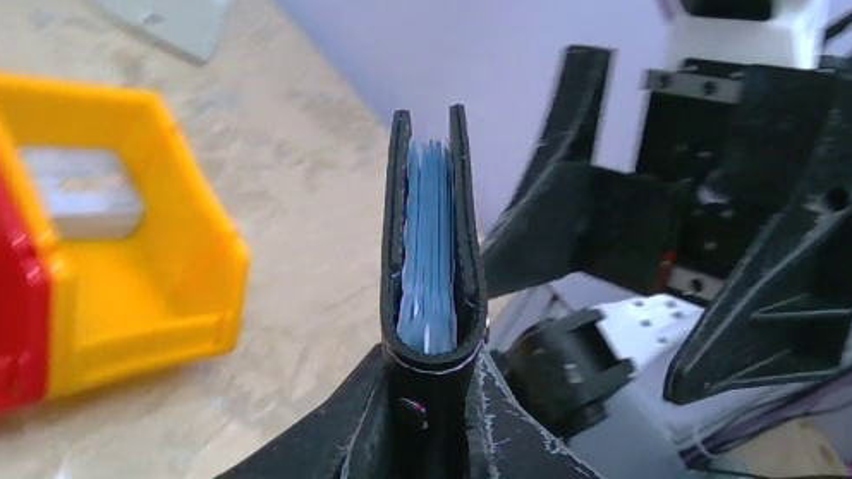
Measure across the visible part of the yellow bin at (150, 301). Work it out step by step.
Physical span: about 18.1 cm
Edge pixels: (81, 85), (160, 368)
Span in pixels = sqrt((160 - 81)^2 + (368 - 85)^2) = 294 px
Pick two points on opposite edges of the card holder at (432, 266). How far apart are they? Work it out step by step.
Physical span: about 1.5 cm
Edge pixels: (385, 353), (478, 353)
Span in pixels = 478 - 385 = 93 px
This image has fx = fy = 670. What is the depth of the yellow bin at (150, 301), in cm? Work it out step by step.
Distance = focal length * physical span / span in pixels = 670 * 18.1 / 294 = 41.2 cm
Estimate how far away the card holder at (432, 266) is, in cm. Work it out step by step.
Distance = focal length * physical span / span in pixels = 670 * 1.5 / 93 = 10.8 cm
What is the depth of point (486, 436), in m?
0.094
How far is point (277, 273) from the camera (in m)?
0.544
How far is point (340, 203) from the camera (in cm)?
66.4
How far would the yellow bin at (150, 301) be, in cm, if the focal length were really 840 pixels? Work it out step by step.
Distance = focal length * physical span / span in pixels = 840 * 18.1 / 294 = 51.7 cm
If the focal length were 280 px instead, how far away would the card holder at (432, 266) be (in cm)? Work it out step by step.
Distance = focal length * physical span / span in pixels = 280 * 1.5 / 93 = 4.5 cm
